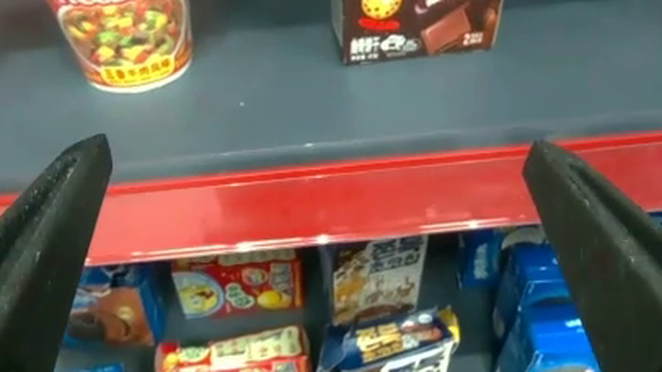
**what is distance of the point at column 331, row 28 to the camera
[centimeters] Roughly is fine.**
I'd say 35 cm.

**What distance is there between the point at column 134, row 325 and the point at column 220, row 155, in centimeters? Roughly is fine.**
approx 42 cm

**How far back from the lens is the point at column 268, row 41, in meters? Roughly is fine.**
Depth: 0.34 m.

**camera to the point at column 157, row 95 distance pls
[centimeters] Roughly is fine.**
Its depth is about 30 cm.

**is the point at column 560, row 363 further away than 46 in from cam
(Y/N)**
N

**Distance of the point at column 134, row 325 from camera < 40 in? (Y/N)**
Y

